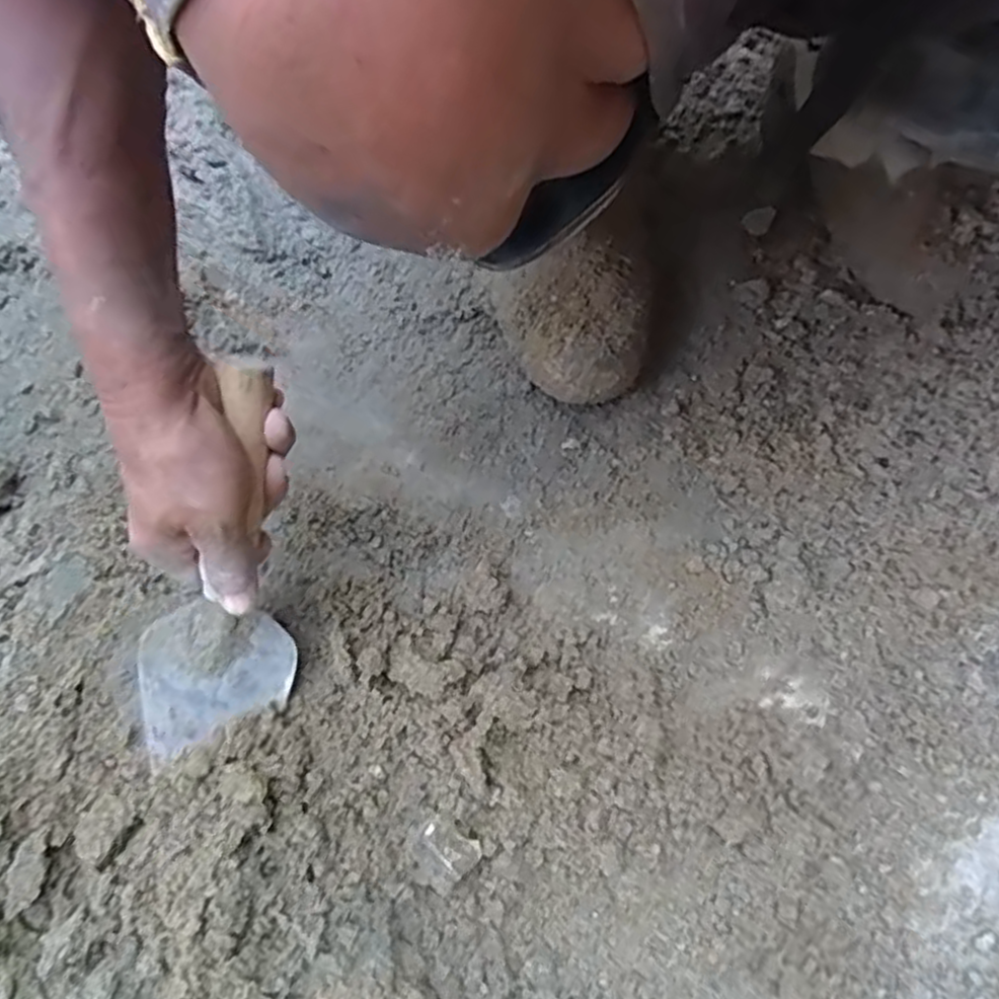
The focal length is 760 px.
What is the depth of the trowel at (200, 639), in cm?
42.3
